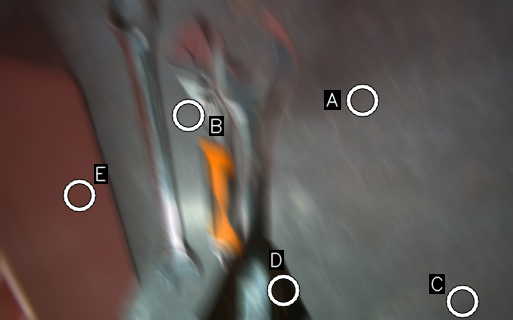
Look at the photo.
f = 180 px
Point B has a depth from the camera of 0.160 m.
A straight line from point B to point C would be 0.381 m long.
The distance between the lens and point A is 0.158 m.
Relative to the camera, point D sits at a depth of 0.057 m.
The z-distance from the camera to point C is 0.223 m.
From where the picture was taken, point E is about 0.142 m away.
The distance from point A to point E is 0.246 m.
